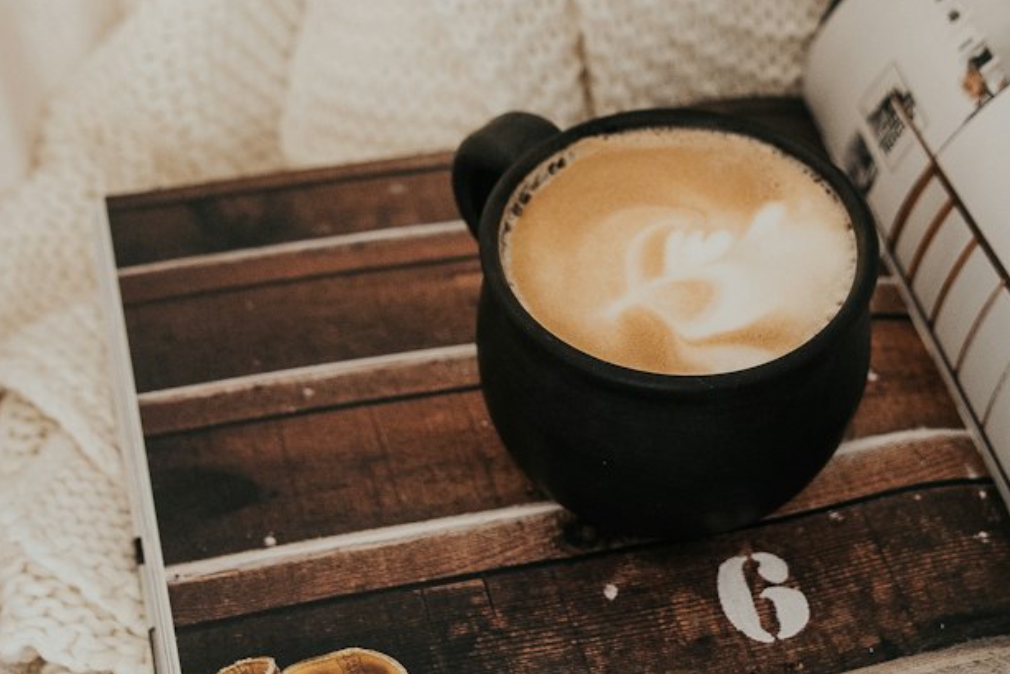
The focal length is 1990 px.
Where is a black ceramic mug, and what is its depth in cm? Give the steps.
Position in the image: (656, 412)
Endpoints: (453, 180), (794, 491)
Size in the image = √((794 - 453)² + (491 - 180)²) = 462 px
Real size ≈ 10.0 cm
Depth = focal length × real size / size in the image = 1990 × 10.0 / 462 = 43.1 cm
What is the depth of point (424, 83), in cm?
58.9
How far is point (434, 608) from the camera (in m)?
0.459
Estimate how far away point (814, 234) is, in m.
0.453
